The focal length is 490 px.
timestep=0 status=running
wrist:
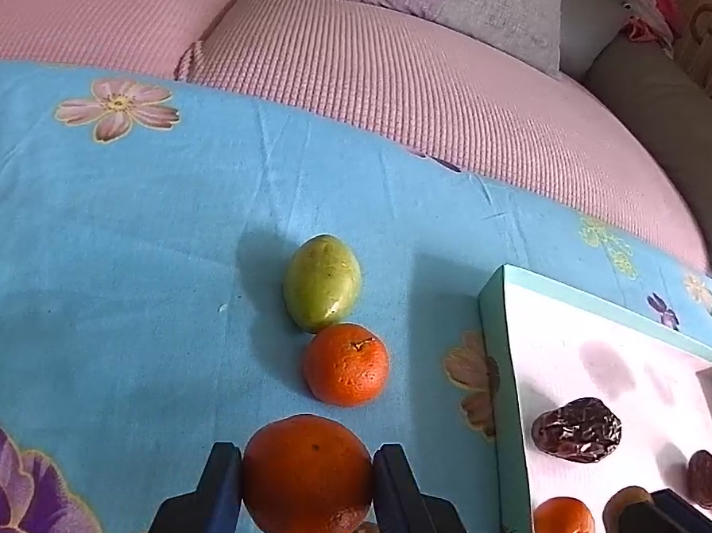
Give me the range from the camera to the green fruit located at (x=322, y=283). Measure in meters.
0.229
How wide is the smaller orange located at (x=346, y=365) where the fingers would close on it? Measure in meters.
0.039
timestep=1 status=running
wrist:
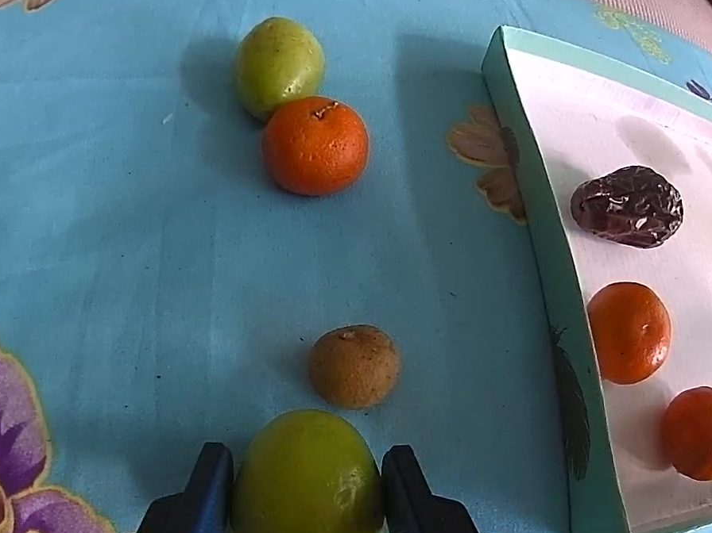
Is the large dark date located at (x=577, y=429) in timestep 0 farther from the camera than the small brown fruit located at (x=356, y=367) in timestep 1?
yes
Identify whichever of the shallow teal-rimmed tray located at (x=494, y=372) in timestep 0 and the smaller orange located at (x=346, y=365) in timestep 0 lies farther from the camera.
shallow teal-rimmed tray
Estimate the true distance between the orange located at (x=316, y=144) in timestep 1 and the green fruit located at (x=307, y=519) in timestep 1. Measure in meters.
0.117
